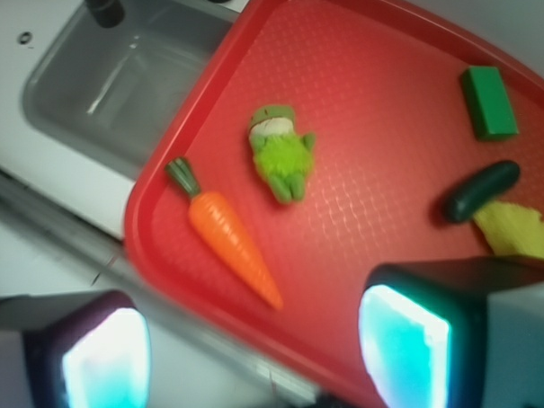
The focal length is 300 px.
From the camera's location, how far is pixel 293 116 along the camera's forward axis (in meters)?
0.211

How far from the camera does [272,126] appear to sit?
20.2 cm

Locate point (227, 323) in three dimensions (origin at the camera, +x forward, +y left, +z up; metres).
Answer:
(0.196, 0.029, -0.080)

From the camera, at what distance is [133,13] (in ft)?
0.859

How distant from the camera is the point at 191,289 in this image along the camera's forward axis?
0.665 ft

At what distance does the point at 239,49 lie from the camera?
0.237m

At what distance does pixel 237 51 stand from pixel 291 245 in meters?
0.162

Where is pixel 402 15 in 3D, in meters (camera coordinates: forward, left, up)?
(0.242, -0.110, 0.159)

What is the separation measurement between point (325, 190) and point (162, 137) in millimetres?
128

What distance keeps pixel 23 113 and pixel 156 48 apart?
13.4cm

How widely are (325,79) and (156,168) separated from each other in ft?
0.495

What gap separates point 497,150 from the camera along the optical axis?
23.0 cm

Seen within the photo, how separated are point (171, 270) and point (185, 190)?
59mm

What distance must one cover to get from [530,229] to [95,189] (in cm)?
33.1

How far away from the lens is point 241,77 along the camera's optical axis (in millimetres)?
240

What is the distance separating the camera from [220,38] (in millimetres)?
253

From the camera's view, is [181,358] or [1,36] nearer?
[181,358]

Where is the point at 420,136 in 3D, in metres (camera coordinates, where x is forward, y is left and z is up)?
(0.232, -0.116, 0.053)

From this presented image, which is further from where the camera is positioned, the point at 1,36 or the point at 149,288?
the point at 1,36

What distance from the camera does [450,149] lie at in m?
0.230
